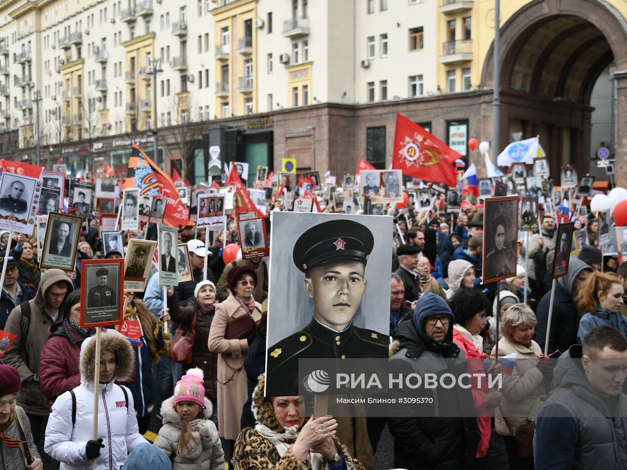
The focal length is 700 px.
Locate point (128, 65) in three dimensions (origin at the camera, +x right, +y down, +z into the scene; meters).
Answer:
(-15.88, -14.56, 60.11)

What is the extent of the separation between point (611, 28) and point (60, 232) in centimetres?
3053

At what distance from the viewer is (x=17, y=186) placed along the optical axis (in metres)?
7.58

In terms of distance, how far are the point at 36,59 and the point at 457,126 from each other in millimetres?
58819

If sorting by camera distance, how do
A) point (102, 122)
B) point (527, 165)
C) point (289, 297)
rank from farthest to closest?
point (102, 122)
point (527, 165)
point (289, 297)

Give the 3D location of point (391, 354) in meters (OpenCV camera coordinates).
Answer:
(0.48, 0.74, 4.36)

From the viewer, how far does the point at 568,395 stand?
3.29 metres

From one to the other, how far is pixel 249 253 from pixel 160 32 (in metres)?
51.7

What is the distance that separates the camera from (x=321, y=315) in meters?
3.30

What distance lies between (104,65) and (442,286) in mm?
61698

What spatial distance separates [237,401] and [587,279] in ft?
10.2

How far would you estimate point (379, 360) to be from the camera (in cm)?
339

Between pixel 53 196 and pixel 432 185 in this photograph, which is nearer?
pixel 53 196

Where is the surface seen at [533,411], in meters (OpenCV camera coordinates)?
(1.48, 1.19, 4.78)

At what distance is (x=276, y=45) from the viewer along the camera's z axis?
147 feet

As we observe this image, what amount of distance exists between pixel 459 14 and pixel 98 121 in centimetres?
4000

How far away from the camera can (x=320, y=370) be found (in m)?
3.29

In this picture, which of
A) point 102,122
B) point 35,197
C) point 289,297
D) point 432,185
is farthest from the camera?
point 102,122

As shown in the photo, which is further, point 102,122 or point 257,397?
point 102,122

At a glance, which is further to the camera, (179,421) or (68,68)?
(68,68)

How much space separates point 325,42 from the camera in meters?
40.8

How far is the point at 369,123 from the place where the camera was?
41049mm

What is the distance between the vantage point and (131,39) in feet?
195
